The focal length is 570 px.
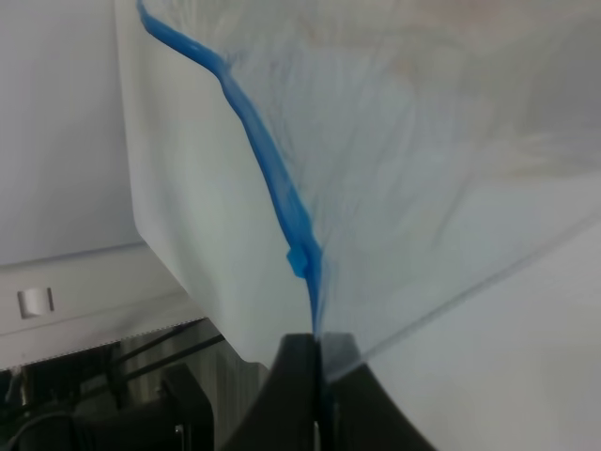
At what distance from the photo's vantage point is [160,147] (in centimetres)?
68.0

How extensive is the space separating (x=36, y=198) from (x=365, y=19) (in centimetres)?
66.2

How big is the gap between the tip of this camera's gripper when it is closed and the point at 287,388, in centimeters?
2.8

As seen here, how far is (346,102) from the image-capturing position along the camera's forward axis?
0.349 meters

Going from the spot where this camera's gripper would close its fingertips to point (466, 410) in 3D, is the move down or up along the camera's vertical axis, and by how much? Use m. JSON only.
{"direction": "down", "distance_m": 0.066}

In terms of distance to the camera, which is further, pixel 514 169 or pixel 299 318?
pixel 299 318

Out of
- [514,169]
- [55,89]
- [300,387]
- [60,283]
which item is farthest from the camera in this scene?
[60,283]

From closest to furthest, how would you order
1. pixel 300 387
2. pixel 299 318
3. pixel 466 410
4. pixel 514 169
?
pixel 300 387, pixel 514 169, pixel 466 410, pixel 299 318

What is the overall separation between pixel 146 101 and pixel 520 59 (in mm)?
536

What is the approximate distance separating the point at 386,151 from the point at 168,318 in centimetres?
125.8

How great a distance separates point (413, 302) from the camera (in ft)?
1.059

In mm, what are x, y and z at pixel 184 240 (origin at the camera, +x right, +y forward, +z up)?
(-137, 662, -16)

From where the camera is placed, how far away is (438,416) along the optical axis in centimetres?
32.2

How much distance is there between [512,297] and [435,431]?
106mm

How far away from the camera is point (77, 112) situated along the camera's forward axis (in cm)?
79.9

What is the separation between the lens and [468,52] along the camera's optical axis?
10.40 inches

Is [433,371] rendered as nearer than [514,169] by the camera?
No

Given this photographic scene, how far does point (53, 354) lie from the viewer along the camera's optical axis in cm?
139.6

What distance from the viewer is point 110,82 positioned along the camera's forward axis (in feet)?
2.619

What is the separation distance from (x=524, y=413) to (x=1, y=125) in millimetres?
743

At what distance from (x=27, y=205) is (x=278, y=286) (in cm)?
52.6

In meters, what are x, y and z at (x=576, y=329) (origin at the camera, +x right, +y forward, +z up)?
(0.113, 0.238, -0.042)

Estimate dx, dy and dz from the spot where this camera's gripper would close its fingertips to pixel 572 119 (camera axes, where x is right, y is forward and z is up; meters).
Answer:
(0.103, 0.106, 0.072)

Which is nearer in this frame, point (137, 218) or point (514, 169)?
point (514, 169)

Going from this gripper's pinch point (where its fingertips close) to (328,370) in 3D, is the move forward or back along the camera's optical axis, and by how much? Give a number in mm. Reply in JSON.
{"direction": "back", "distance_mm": 21}

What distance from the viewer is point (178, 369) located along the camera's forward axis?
2.093 ft

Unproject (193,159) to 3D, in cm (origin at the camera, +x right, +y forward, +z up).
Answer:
(-11.2, 58.7, 6.9)
